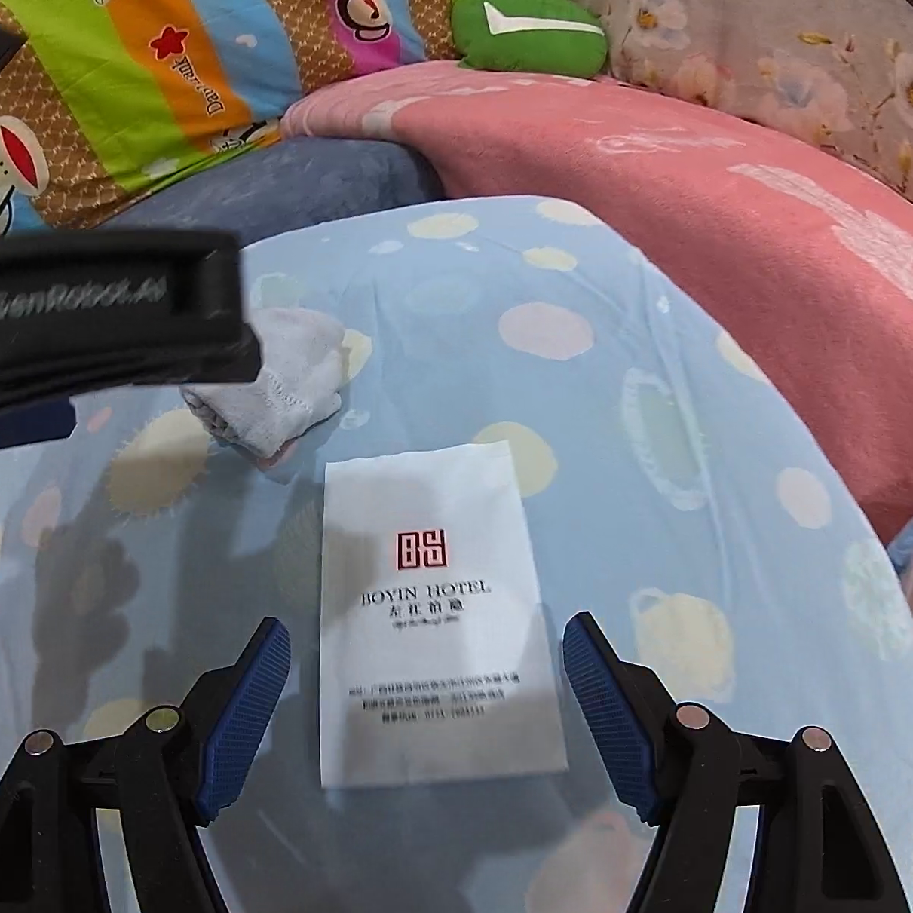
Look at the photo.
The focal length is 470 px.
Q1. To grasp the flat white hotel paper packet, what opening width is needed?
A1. 6.9 cm

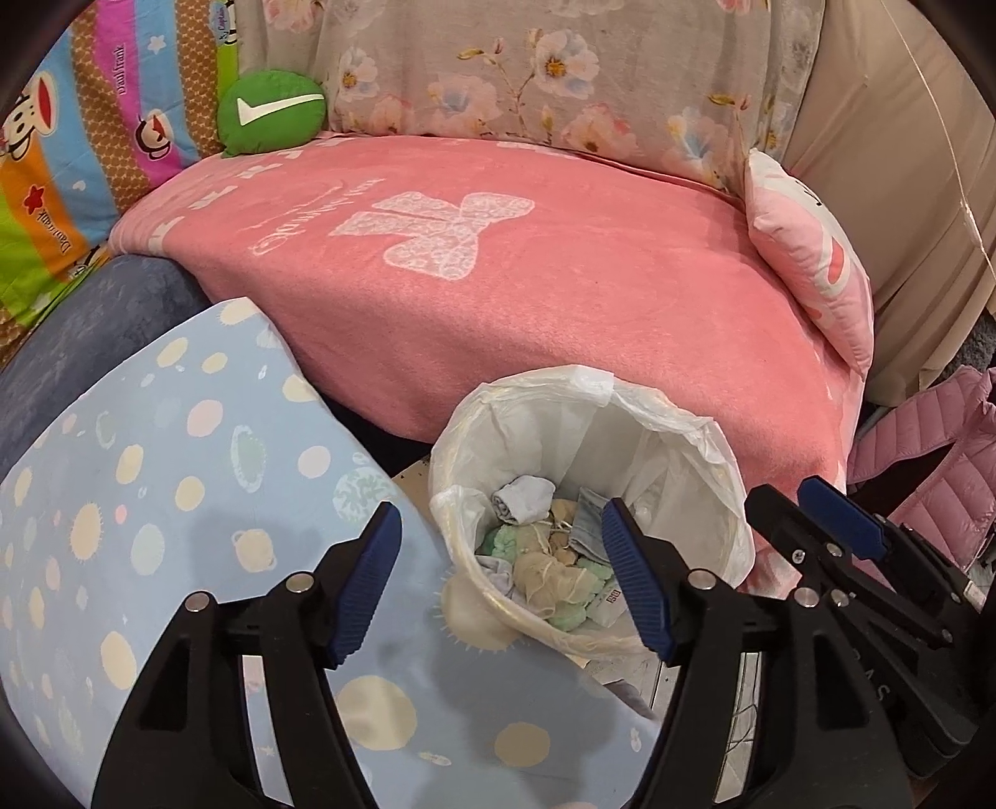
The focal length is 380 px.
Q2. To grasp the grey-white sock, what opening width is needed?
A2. 7.5 cm

